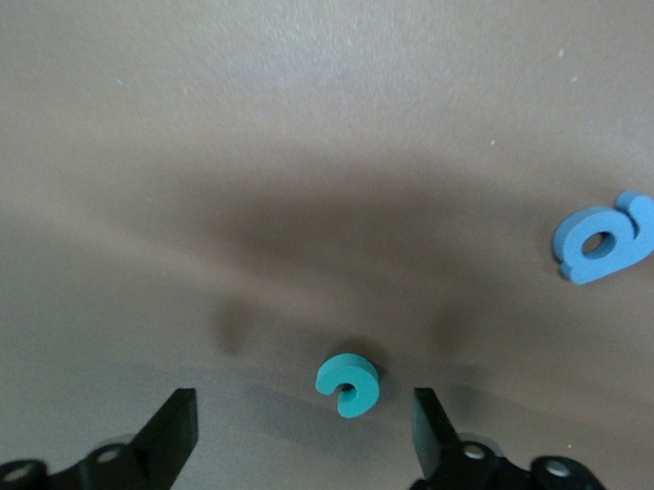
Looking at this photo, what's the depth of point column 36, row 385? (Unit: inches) The depth is 6.5 inches.
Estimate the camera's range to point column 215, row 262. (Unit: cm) Maybe 14.5 centimeters.
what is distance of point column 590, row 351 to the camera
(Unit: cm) I'd estimate 15.5 centimeters.
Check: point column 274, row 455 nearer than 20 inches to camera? Yes.
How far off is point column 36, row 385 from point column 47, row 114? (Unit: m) Looks like 0.112 meters.
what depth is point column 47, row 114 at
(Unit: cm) The camera is 13.0 centimeters from point column 47, row 114.
